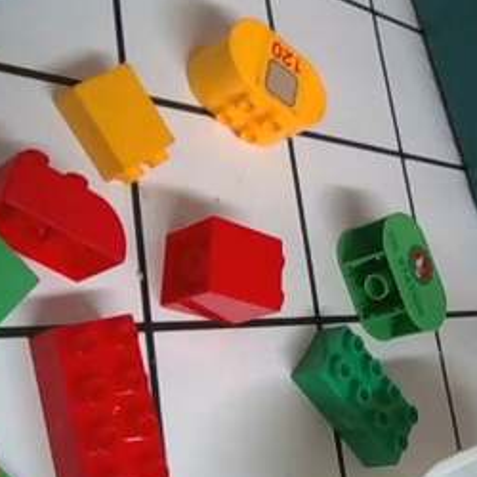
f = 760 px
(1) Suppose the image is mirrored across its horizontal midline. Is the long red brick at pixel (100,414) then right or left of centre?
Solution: left
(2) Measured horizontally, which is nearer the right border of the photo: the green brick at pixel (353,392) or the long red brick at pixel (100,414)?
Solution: the green brick
